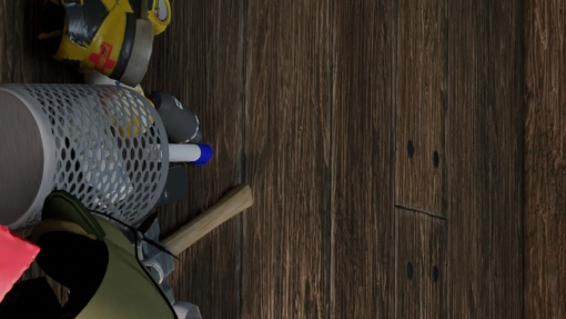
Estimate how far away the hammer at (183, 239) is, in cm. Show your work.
Opposite edges: (145, 270), (251, 189)
True size across the line of sight ≈ 17.9 cm
Apparent size = √((251 - 145)² + (270 - 189)²) = 133 px
Focal length ≈ 1020 px
Depth = focal length · true size / apparent size = 1020 · 17.9 / 133 = 137.3 cm
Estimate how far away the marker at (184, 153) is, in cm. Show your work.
Opposite edges: (161, 150), (213, 151)
True size across the line of sight ≈ 7.0 cm
Apparent size = √((213 - 161)² + (151 - 150)²) = 52 px
Depth = focal length · true size / apparent size = 1020 · 7.0 / 52 = 137.3 cm
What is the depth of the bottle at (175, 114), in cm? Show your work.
Opposite edges: (164, 91), (188, 143)
True size across the line of sight ≈ 7.4 cm
Apparent size = √((188 - 164)² + (143 - 91)²) = 57 px
Depth = focal length · true size / apparent size = 1020 · 7.4 / 57 = 132.4 cm
